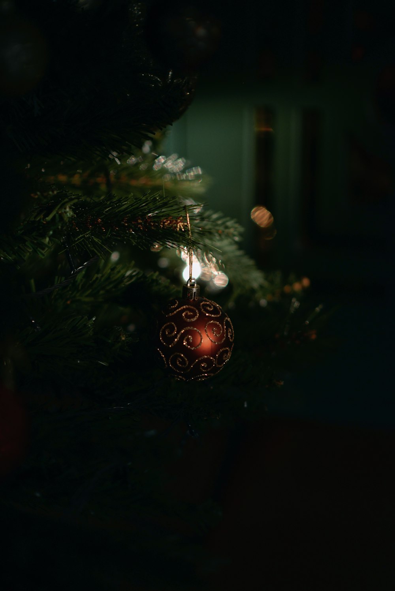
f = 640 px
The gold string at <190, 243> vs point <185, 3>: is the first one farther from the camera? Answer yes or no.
no
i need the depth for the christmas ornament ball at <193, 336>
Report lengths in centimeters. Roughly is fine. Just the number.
49
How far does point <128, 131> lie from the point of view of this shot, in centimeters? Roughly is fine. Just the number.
46
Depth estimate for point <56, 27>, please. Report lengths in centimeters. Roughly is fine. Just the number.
40
